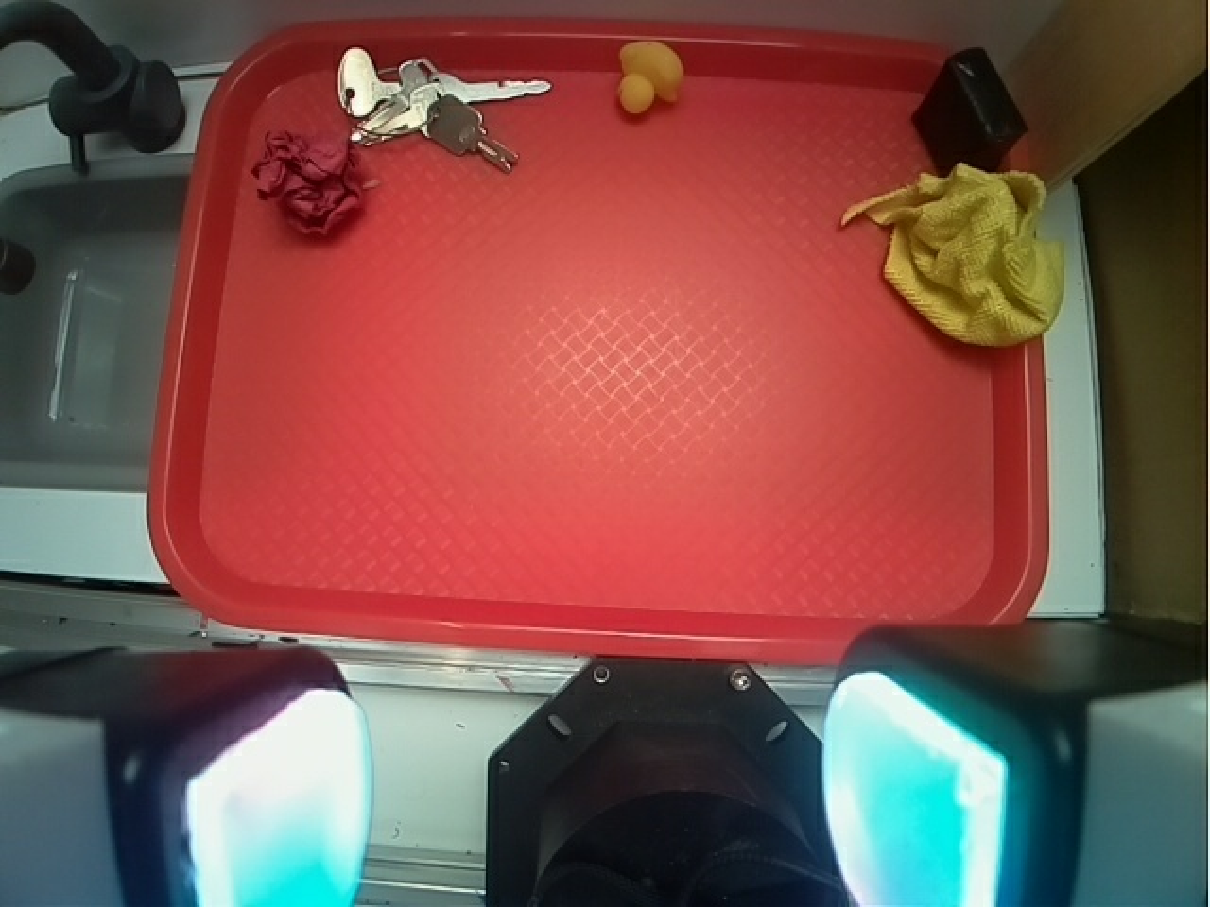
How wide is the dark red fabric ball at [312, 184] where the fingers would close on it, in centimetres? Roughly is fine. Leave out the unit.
6
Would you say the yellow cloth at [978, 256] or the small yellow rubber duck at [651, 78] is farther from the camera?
small yellow rubber duck
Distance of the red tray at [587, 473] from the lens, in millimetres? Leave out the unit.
296
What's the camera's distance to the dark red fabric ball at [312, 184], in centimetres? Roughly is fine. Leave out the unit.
30
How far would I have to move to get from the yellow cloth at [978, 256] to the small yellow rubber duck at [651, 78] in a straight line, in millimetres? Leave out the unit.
174
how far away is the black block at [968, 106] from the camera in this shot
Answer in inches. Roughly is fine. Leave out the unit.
11
